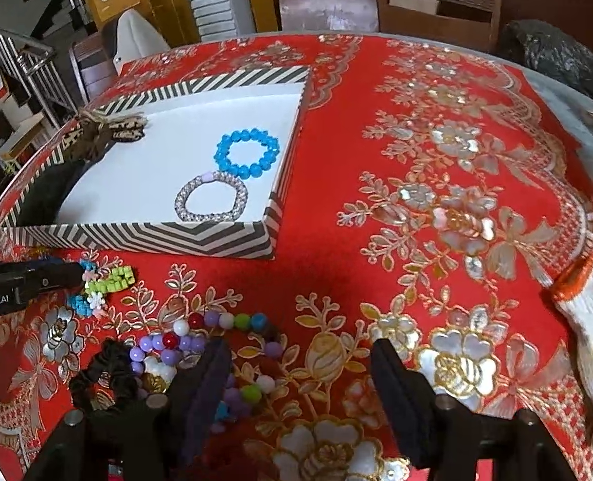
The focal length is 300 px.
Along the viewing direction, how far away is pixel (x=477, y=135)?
9.6 in
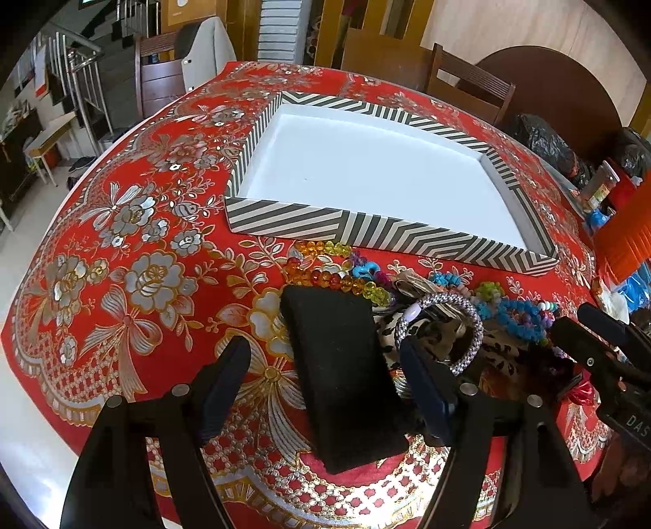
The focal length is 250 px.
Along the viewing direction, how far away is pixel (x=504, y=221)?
9.7 in
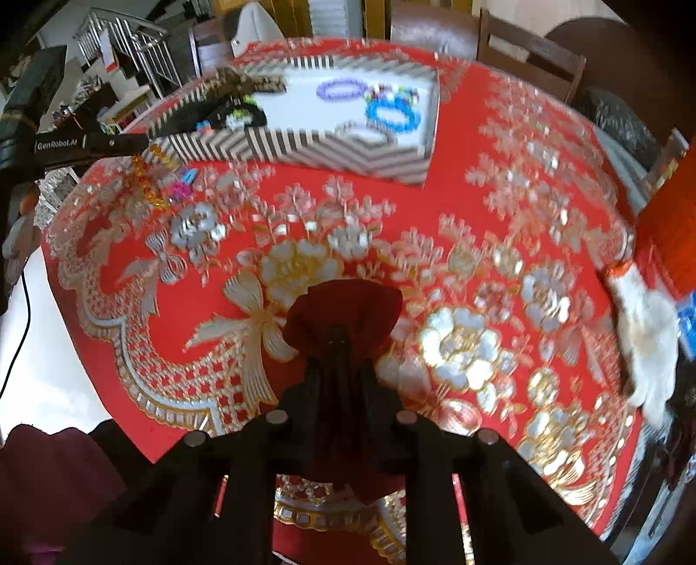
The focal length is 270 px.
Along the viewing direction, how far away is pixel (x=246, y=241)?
7.0 in
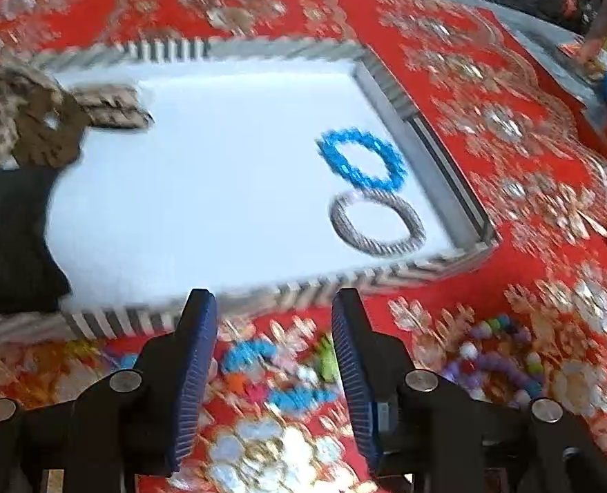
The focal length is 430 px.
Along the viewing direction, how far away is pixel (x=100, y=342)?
7.9 in
